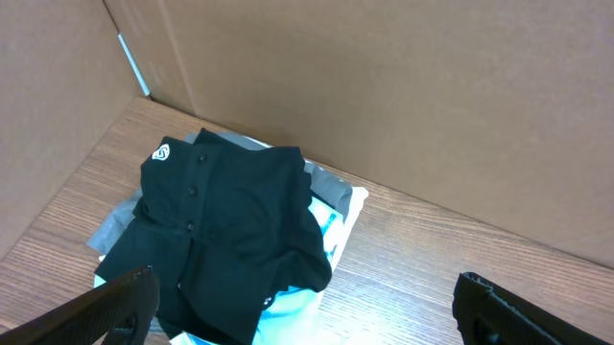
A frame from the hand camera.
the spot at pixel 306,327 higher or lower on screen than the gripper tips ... Lower
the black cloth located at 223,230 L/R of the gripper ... Left
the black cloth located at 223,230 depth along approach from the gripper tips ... 20 cm
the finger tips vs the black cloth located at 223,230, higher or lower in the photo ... Lower
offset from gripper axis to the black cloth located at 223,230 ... Left by 9 cm, then down by 13 cm
